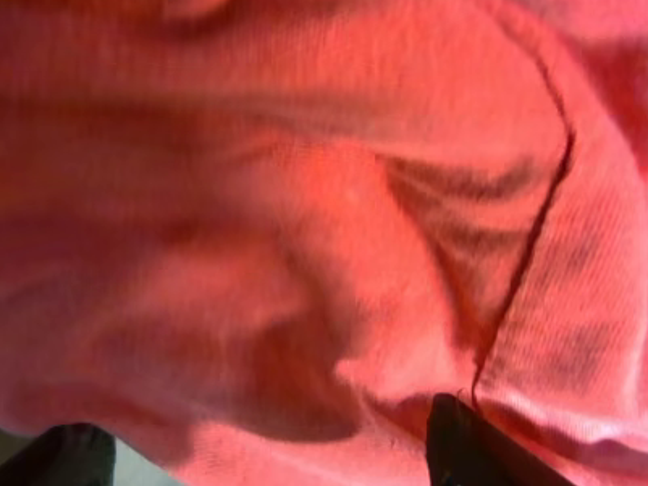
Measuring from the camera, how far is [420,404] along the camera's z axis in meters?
0.13

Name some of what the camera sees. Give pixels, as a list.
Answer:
- red T-shirt (288, 202)

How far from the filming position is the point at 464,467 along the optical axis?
0.08m

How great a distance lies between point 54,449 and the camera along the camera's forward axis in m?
0.07

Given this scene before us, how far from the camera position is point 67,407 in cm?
9.8

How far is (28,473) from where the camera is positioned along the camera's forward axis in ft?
0.20

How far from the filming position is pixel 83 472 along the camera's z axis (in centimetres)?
7.6

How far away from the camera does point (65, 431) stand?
0.07m

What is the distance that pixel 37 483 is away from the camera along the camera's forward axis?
6.2 centimetres
